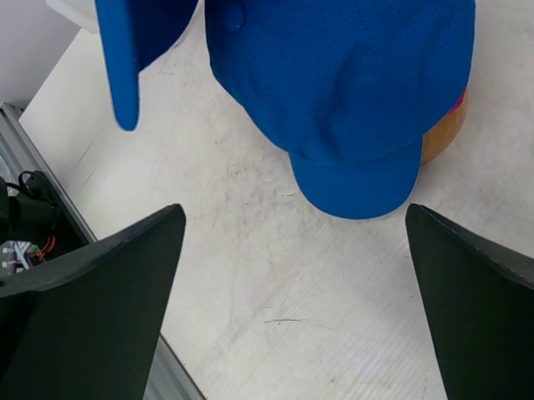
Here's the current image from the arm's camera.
Please estimate how far the blue hat located at (341, 27) lies ahead of the gripper tips along its pointing axis.
A: 438 mm
B: 206 mm
C: 932 mm
D: 97 mm
D

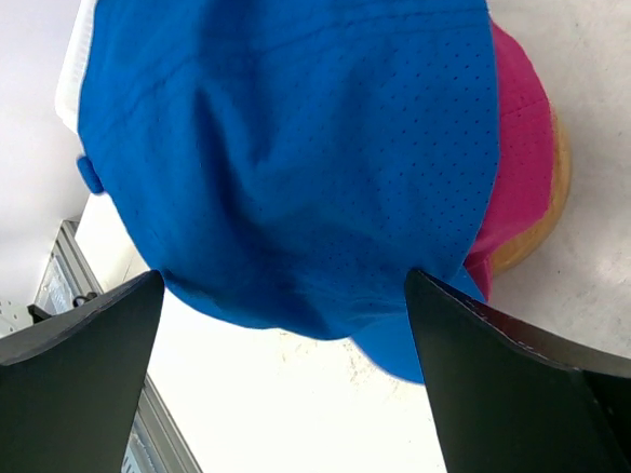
Please estimate how far the round tan wooden disc lies ahead of the gripper tips along its pointing axis.
A: 72 mm
B: 102 mm
A

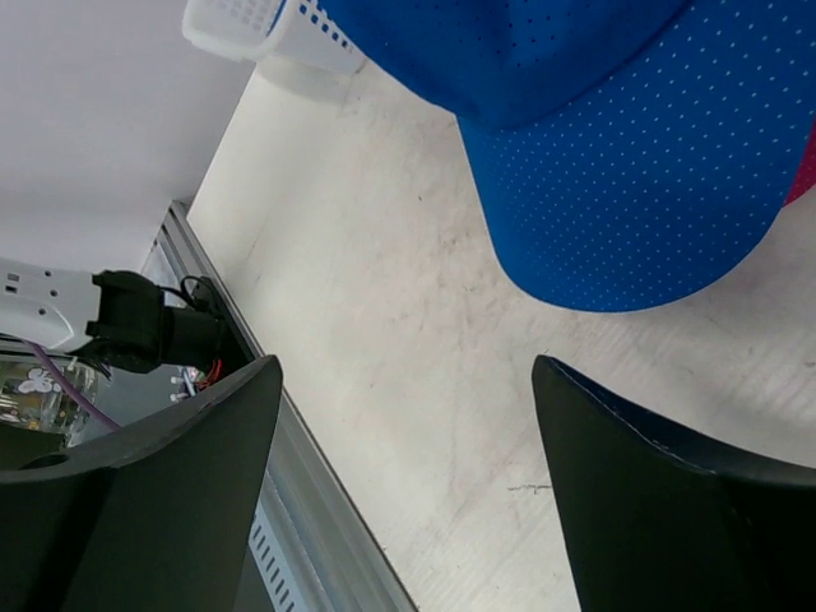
Please estimate how far the blue hat lies ahead of the gripper tips along its pointing axis.
A: 56 mm
B: 142 mm
C: 90 mm
D: 226 mm
A

